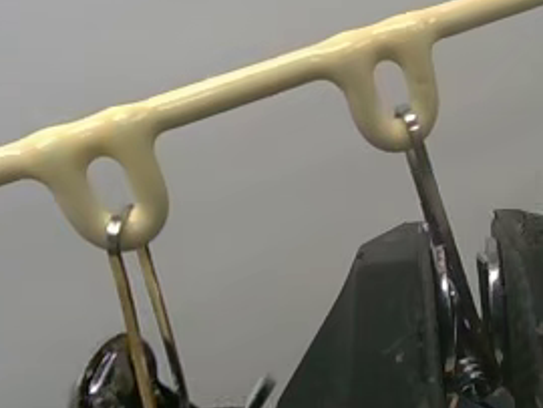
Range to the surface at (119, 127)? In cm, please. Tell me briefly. The estimated depth of the surface at (119, 127) from the camera is 11.2 centimeters.
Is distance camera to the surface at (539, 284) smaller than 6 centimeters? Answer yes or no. No.
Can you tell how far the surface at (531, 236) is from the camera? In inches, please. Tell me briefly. The z-distance from the camera to the surface at (531, 236) is 3.5 inches.
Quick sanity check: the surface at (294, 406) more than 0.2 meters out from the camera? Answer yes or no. No.
